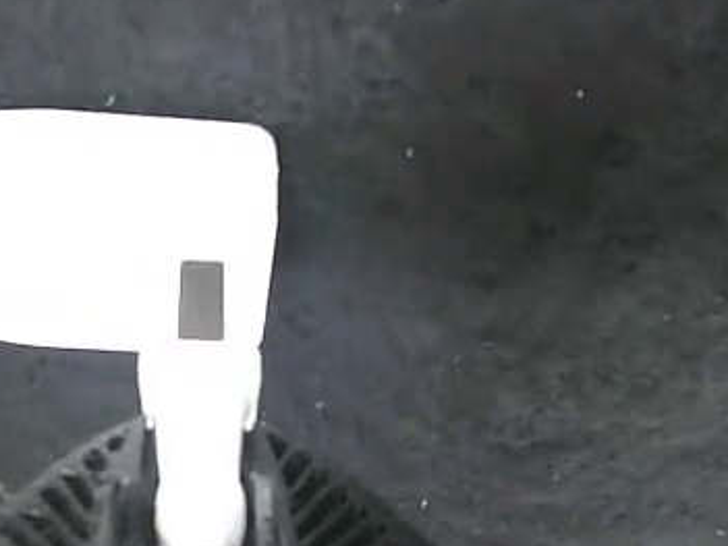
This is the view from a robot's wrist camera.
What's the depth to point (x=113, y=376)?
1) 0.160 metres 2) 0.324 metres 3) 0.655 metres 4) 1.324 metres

1) 0.160 metres

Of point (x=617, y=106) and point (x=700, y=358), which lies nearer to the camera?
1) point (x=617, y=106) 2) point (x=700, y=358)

1) point (x=617, y=106)

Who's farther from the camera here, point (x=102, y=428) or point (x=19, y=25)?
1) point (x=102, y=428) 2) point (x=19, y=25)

1) point (x=102, y=428)

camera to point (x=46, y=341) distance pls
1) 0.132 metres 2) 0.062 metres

1) 0.132 metres

